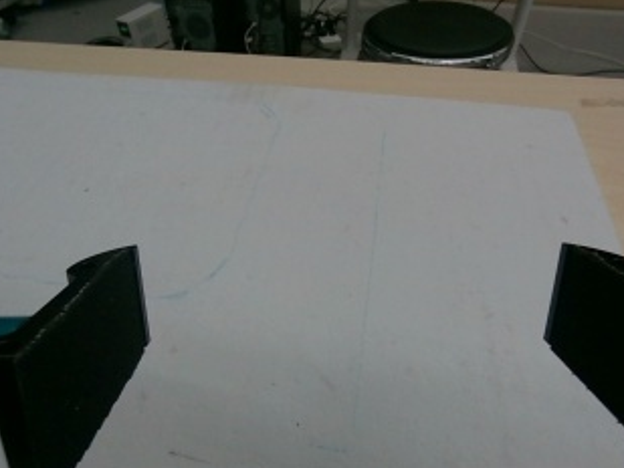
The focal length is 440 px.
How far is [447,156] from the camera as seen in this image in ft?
0.911

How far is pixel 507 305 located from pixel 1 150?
32.6cm

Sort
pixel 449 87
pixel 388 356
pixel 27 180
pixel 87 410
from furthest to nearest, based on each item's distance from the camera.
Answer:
pixel 449 87
pixel 27 180
pixel 388 356
pixel 87 410

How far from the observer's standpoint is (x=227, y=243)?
0.231 m

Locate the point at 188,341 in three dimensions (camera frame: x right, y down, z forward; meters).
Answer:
(-0.054, 0.048, 0.192)

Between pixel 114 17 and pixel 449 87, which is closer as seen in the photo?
pixel 449 87

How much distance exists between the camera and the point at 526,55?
1.720 metres

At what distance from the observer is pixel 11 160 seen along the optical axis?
28.3 centimetres

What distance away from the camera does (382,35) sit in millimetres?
893

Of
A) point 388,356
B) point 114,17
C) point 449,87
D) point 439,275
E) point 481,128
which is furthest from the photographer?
point 114,17

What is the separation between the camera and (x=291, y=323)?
0.649 ft

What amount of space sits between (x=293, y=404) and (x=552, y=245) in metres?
0.154

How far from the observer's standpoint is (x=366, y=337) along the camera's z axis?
0.193 meters

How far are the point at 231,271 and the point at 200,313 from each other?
27 mm

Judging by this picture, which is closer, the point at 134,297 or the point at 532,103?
the point at 134,297

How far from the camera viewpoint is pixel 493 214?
0.796 ft

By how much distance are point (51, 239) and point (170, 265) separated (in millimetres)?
73

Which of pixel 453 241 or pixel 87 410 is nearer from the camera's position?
pixel 87 410

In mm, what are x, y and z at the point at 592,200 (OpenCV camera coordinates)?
(157, -19, 249)

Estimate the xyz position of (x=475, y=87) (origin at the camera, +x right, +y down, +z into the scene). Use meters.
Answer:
(0.135, -0.121, 0.365)

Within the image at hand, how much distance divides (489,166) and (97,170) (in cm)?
24.4

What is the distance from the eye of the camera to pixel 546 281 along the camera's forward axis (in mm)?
212

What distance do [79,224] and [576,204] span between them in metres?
0.277
